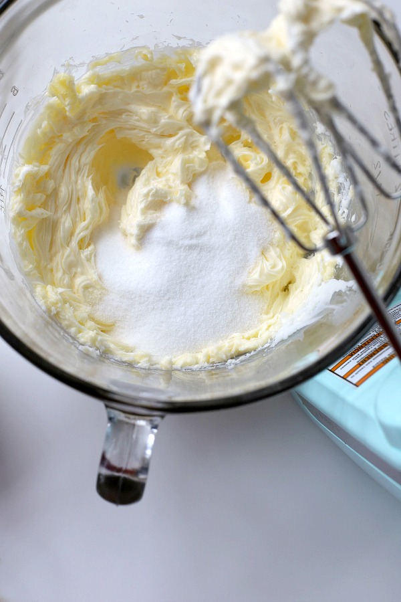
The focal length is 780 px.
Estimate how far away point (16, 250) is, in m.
0.416
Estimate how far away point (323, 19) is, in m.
0.292
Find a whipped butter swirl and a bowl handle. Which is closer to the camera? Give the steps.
Whipped butter swirl: pixel (136, 183), depth ~ 44.9 cm
Bowl handle: pixel (125, 456), depth ~ 35.2 cm
Compare the depths: 35.2 < 44.9
Closer: bowl handle
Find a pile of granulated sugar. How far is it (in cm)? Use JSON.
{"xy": [185, 270], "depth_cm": 42.4}
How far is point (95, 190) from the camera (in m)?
0.445
